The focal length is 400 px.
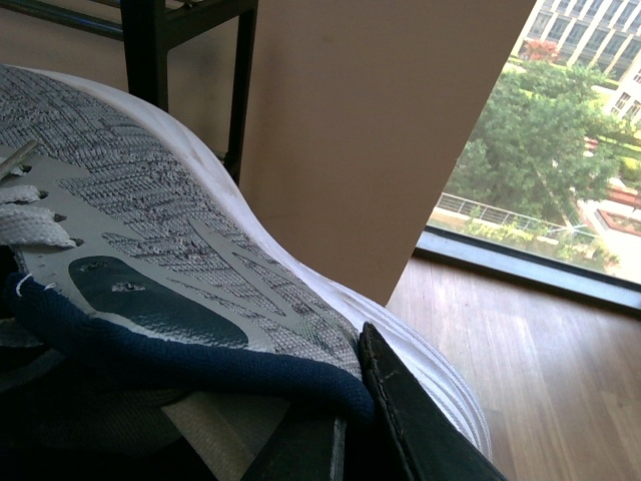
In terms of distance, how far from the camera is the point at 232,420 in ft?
0.233

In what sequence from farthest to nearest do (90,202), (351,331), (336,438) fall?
(90,202), (351,331), (336,438)

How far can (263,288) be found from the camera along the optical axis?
9.9 centimetres

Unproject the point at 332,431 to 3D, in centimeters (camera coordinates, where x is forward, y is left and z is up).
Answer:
(6.2, -0.2, -2.9)

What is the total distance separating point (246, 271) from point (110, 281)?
35mm

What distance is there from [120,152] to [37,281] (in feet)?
0.233

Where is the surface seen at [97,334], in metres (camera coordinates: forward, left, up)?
(0.062, 0.035, -0.014)

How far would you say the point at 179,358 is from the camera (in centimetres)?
6.2

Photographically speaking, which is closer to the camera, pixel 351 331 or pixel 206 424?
pixel 206 424

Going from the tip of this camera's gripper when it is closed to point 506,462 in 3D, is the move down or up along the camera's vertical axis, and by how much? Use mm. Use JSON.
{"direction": "down", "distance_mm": 413}

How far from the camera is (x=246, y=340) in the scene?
0.070m

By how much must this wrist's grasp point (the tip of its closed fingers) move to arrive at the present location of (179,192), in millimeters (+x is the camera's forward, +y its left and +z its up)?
(28, 53, 39)

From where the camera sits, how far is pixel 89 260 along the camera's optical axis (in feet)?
0.274

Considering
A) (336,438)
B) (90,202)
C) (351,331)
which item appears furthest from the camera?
(90,202)

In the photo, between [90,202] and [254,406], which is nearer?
[254,406]

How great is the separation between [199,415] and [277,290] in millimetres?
37

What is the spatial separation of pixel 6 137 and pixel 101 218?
5.2 cm

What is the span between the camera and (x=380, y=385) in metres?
0.073

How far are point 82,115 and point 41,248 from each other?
3.09 inches

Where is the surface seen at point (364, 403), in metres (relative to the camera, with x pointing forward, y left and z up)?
(0.068, -0.007, -0.027)

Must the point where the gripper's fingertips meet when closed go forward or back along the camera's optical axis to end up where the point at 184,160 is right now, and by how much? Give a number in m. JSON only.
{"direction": "forward", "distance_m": 0.042}

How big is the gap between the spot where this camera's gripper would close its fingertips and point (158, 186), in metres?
0.077

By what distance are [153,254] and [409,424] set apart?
0.233 feet

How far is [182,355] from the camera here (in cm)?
6.2

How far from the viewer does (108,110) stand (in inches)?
5.82

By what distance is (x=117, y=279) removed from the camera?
7.8 cm
